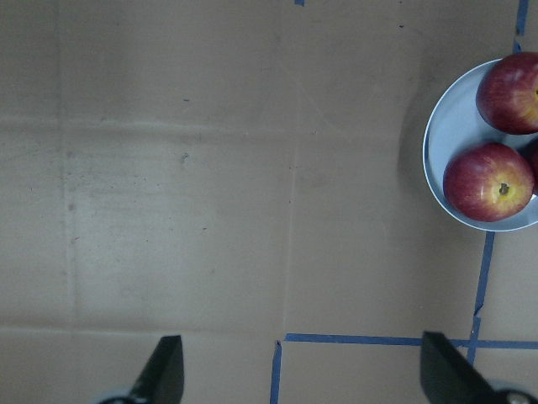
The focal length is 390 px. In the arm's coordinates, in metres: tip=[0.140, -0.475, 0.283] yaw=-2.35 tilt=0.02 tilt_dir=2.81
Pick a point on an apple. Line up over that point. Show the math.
Apple: at (488, 180)
Going straight down, the gripper lands at: (279, 225)
Error right in the picture ≈ 0.195 m
Error up in the picture ≈ 0.051 m
Picture right, in the arm's axes = (cos(yaw), sin(yaw)) = (cos(-2.35), sin(-2.35)) = (-0.703, -0.711)
Picture up, in the arm's axes = (-sin(yaw), cos(yaw)) = (0.711, -0.703)
Move = error right · picture right + error up · picture up = 0.195 · (-0.703, -0.711) + 0.051 · (0.711, -0.703) = (-0.101, -0.174) m
Target = tip + move = (0.140, -0.475) + (-0.101, -0.174) = (0.039, -0.649) m
Distance to move = √((-0.101)² + (-0.174)²) = 0.201 m
Lined up before the move (within 0.02 m)? 0.201 ≥ 0.02, so no
